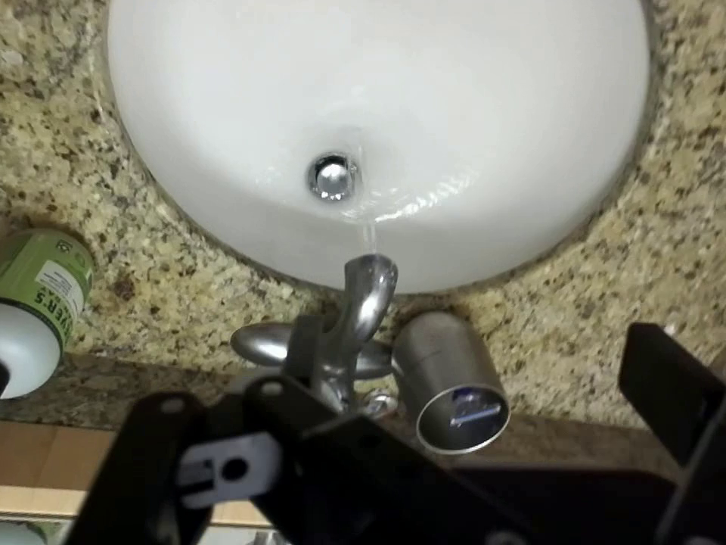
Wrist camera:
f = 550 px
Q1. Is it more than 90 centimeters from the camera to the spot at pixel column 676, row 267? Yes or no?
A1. No

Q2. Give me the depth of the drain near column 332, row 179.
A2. 45.2 centimeters

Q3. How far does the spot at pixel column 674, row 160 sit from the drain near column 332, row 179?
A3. 28.0 centimeters

